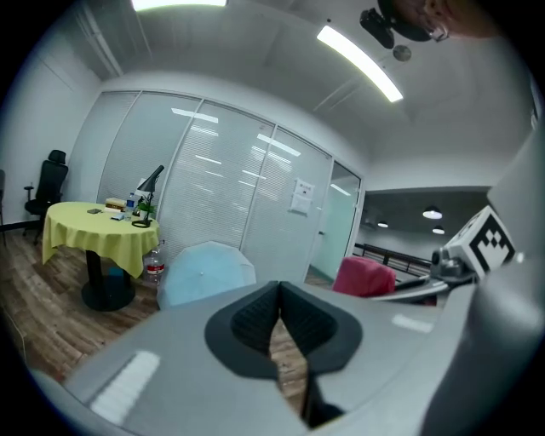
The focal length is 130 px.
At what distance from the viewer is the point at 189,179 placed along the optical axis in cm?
140.4

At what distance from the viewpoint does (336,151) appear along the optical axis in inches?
86.20

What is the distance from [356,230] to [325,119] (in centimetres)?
241.1

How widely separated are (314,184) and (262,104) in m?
1.546

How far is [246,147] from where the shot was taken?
1612 millimetres

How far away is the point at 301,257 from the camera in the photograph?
6.930 feet

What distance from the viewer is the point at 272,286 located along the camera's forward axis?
0.094m

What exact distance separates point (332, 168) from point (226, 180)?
1.858 m

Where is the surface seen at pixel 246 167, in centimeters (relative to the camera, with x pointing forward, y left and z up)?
(164.5, 37.5, 67.7)

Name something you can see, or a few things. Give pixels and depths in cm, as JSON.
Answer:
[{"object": "umbrella", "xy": [205, 270], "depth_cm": 103.0}]

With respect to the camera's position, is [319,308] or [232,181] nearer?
[319,308]

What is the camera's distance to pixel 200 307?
0.190ft

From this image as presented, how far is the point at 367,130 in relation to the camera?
2404 mm

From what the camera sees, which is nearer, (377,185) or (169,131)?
(169,131)

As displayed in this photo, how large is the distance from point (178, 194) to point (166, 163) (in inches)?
17.12

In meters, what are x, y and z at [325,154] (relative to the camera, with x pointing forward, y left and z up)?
(2.111, -0.934, 1.146)

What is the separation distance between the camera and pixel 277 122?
1.700 meters

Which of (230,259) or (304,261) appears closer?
(230,259)
